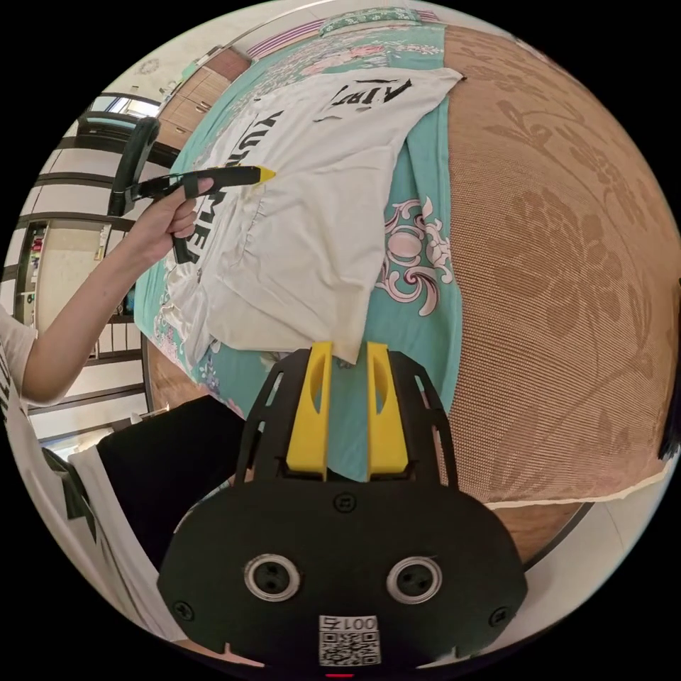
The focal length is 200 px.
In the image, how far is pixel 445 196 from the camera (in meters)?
0.14

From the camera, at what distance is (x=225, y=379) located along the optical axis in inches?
10.39

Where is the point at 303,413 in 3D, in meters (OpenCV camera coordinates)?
(-0.016, 0.026, 0.076)

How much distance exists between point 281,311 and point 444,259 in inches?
6.60

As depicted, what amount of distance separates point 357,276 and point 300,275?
66 mm

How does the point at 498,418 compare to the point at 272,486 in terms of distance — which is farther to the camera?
the point at 498,418

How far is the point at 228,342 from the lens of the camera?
0.24 m

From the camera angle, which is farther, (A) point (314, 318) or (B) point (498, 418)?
(A) point (314, 318)

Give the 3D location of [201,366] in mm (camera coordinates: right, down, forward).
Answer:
(-246, 31, 293)

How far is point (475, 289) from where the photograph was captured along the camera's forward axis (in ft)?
0.47

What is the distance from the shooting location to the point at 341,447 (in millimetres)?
184

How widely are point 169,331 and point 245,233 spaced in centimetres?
30.8

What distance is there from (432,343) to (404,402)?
92 millimetres

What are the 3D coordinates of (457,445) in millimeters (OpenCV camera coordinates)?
(98, 83, 141)

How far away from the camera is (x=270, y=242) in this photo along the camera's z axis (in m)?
0.22

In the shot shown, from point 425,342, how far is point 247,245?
0.25m

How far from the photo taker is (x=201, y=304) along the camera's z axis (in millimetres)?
272

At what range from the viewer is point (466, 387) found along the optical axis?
0.14 metres

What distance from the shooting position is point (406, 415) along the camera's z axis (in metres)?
0.07

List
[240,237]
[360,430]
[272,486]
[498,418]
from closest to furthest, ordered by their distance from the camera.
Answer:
[272,486]
[498,418]
[360,430]
[240,237]

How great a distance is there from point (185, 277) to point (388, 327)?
41.3 centimetres

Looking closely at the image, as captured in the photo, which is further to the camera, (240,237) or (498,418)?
(240,237)

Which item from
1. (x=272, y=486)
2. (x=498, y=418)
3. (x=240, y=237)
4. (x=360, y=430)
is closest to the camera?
(x=272, y=486)
